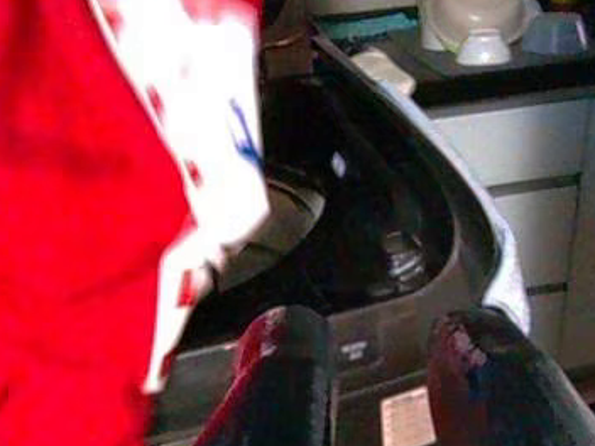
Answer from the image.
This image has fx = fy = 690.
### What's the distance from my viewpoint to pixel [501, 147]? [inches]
Estimated at 37.1 in.

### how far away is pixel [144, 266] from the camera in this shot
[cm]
Approximately 29.3 cm.

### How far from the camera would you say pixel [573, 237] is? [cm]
About 100.2 cm from the camera.

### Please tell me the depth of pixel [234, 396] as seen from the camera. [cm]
About 7.5 cm.

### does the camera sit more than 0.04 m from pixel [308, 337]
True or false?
true

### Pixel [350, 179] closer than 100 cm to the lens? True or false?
true

